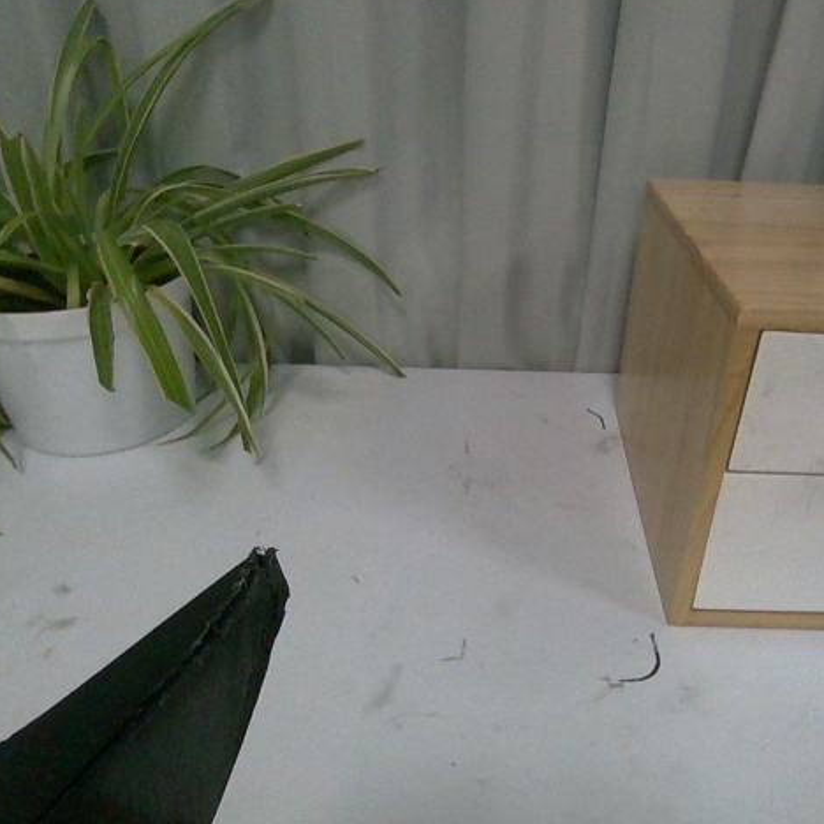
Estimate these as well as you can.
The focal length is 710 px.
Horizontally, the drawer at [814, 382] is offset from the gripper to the right.
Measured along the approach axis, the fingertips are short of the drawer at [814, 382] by twenty-two centimetres.
